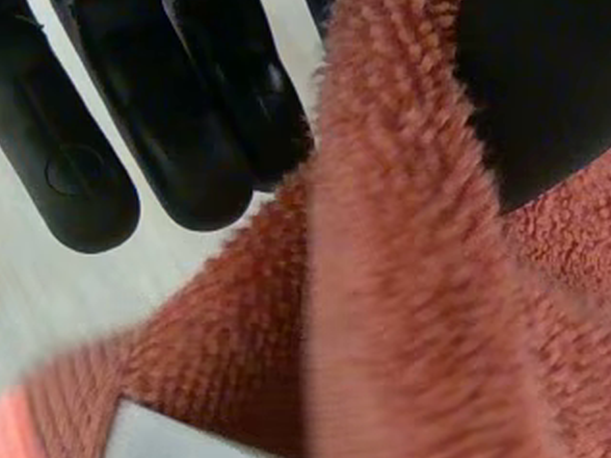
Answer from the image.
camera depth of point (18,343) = 0.500 m
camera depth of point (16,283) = 0.508 m
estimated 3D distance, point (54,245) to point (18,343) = 0.070 m
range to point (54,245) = 0.517 m
